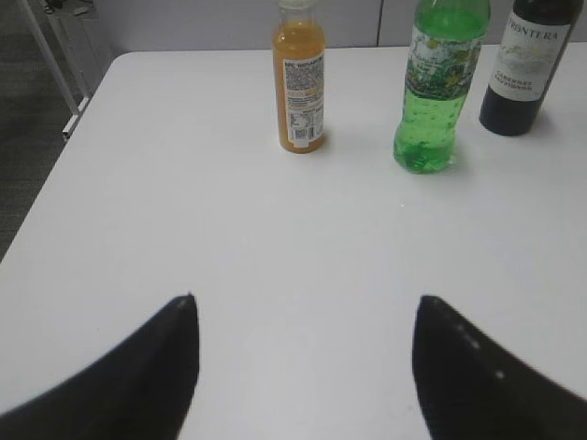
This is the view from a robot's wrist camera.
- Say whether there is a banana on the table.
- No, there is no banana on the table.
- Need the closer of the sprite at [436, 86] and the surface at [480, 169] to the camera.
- The sprite at [436, 86].
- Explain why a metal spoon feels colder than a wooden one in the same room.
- Metal conducts heat away from your hand faster than wood does, so it feels colder even at the same temperature.
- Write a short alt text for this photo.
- Three bottles stand near the far edge of a white table, seen from a gripper's camera.
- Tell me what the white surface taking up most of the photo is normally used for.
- Putting things on
